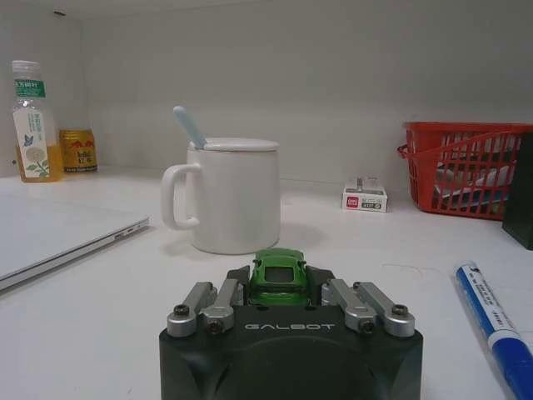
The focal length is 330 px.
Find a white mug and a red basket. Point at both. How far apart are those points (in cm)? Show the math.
White mug: pixel (231, 181), depth ~ 26.6 cm
Red basket: pixel (461, 162), depth ~ 38.8 cm
Difference in the image plane ~ 26.6 cm
Depth difference = 38.8 - 26.6 = 12.2 cm
Straight-line distance = sqrt(difference in the image plane**2 + depth difference**2) = sqrt(26.6**2 + 12.2**2) = 29.3 cm
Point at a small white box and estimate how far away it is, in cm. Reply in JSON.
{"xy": [360, 197], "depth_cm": 43.6}
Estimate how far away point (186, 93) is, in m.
0.673
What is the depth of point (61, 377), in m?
0.151
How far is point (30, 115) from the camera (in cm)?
54.2
